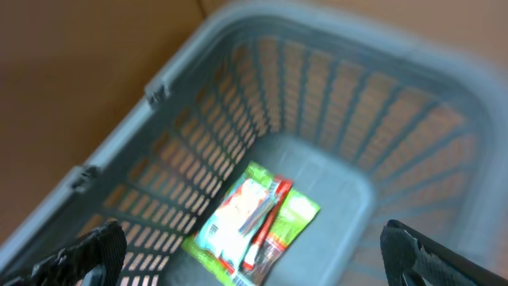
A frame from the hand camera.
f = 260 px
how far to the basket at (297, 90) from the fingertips 27.4 centimetres
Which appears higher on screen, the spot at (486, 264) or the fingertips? the fingertips
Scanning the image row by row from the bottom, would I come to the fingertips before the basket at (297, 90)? yes
